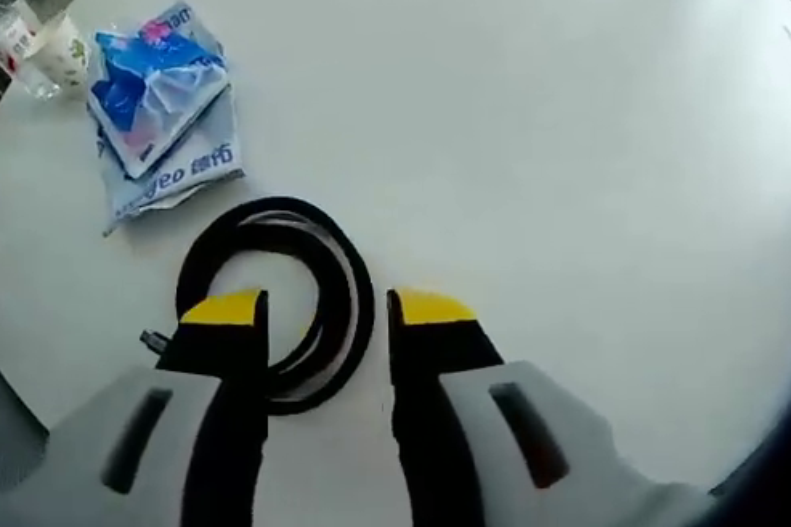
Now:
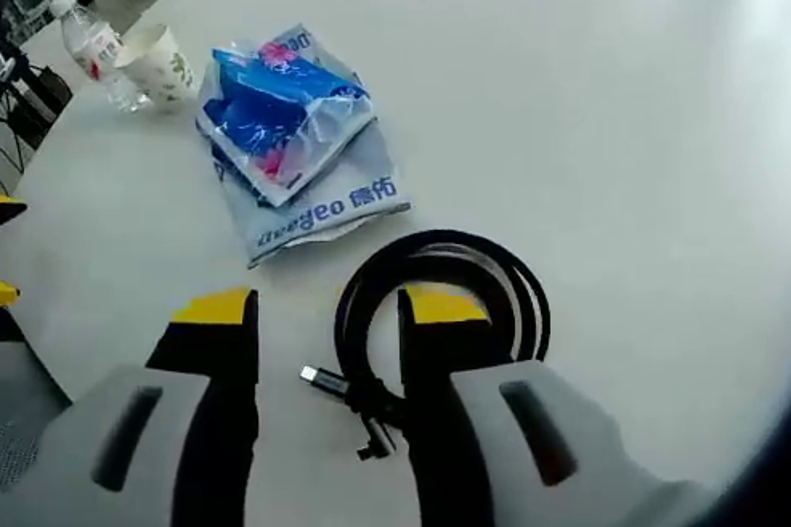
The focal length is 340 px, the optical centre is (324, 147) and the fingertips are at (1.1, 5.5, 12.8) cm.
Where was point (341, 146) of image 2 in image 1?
[193, 116]
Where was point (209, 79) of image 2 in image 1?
[94, 62]
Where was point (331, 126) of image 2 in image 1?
[180, 96]
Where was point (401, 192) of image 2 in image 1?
[238, 158]
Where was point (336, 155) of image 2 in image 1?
[187, 125]
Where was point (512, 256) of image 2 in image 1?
[336, 226]
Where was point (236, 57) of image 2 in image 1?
[117, 38]
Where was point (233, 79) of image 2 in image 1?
[109, 60]
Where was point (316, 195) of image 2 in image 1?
[168, 165]
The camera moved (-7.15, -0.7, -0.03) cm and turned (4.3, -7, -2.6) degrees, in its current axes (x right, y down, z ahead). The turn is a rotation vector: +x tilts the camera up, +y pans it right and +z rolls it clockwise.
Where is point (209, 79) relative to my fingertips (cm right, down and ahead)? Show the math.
Match in image 1: (94, 62)
Lens distortion: too large to triangulate
Depth ≈ 27.9 cm
Right of the camera ≈ -10.0 cm
Down from the camera ≈ -5.9 cm
Offset = (right, down, depth) − fingertips = (-10.0, -5.9, 27.9) − (1.1, 5.5, 12.8) = (-11.1, -11.4, 15.1) cm
Between the fingers? no
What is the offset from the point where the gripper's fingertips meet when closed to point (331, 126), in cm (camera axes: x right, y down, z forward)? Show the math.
Match in image 1: (180, 96)
Lens distortion: too large to triangulate
Depth ≈ 21.4 cm
Right of the camera = (x − centre x) × depth ÷ focal length = (331 − 324) × 21.4 ÷ 340 = 0.4 cm
Down from the camera = (y − centre y) × depth ÷ focal length = (126 − 147) × 21.4 ÷ 340 = -1.3 cm
Offset = (right, down, depth) − fingertips = (0.4, -1.3, 21.4) − (1.1, 5.5, 12.8) = (-0.7, -6.8, 8.6) cm
Between the fingers? no
